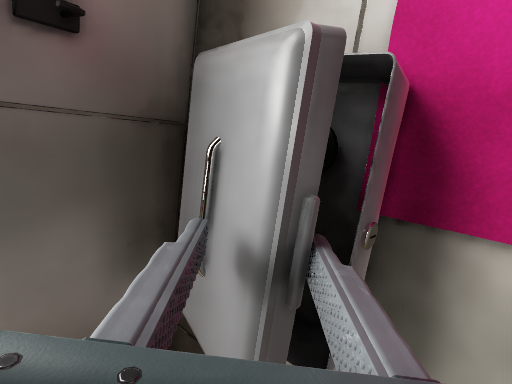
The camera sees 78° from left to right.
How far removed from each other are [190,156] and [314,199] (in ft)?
0.483

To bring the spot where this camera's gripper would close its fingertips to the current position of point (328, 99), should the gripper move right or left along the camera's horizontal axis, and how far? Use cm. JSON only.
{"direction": "right", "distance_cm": 3.8}

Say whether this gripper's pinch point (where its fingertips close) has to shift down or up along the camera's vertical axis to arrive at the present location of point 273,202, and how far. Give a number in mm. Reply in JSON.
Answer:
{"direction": "up", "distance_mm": 28}

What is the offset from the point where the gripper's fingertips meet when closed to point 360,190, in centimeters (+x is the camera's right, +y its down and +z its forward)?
(8.8, -3.5, 6.4)

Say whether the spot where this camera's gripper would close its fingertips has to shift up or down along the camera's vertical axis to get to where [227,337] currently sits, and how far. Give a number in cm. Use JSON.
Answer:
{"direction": "down", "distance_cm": 6.6}

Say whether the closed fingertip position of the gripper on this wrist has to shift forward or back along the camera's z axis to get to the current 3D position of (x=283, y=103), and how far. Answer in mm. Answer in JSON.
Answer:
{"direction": "back", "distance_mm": 39}

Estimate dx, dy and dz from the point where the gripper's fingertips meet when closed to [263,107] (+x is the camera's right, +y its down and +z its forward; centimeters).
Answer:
(0.4, -8.2, -2.5)

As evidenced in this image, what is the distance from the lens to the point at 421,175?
0.787ft

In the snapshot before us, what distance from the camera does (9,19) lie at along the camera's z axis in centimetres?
26.6

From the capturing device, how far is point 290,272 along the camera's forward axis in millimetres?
187

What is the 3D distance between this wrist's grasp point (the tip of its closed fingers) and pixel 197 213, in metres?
0.081

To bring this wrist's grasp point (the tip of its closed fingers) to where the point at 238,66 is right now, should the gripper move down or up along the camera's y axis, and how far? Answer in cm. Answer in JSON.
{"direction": "up", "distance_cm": 11.5}

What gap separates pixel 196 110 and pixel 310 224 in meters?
0.153

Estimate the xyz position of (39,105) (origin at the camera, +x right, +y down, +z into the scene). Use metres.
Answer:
(-0.202, -0.081, 0.296)

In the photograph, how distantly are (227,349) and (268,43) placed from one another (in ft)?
0.648

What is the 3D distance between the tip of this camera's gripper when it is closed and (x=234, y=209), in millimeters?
27

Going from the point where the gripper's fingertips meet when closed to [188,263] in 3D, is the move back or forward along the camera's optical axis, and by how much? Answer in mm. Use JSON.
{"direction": "back", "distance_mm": 63}

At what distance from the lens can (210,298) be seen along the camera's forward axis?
0.797 ft

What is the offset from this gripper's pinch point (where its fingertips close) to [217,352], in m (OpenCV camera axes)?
(-0.028, 0.084, 0.026)

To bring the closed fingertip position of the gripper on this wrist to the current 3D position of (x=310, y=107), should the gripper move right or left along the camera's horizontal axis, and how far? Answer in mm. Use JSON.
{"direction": "right", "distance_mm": 28}
